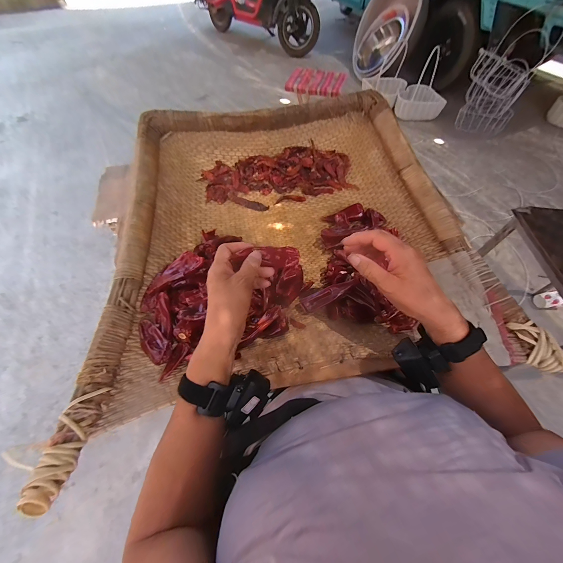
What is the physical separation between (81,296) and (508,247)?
1811mm

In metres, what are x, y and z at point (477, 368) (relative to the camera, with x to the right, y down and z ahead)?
(0.233, 0.103, 0.301)

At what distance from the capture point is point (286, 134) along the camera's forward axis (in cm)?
62.5

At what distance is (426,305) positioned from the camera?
0.936ft

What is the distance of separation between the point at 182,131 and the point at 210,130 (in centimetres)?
6.3

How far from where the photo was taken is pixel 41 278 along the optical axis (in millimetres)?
1016

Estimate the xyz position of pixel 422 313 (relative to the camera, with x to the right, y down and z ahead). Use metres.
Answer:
(0.160, 0.037, 0.288)

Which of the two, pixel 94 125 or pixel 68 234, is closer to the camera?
pixel 68 234

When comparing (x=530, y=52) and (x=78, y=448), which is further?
(x=530, y=52)

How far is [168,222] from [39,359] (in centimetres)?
75.5

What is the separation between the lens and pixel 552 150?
153.2 centimetres

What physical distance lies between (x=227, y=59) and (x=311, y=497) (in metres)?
2.846

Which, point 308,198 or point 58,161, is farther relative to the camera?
point 58,161

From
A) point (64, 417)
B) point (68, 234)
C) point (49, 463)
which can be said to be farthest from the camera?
point (68, 234)

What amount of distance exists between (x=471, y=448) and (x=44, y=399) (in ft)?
3.574

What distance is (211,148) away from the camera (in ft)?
2.031

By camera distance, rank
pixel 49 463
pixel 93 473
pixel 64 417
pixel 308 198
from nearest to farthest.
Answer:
1. pixel 49 463
2. pixel 64 417
3. pixel 308 198
4. pixel 93 473

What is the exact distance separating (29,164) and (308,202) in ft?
5.873

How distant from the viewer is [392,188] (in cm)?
54.5

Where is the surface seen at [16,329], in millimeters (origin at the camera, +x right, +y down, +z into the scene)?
(-958, 173, 912)

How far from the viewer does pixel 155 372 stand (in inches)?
14.16

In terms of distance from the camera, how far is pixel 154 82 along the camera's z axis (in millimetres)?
1952

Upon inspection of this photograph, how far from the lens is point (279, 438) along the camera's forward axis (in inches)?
11.19
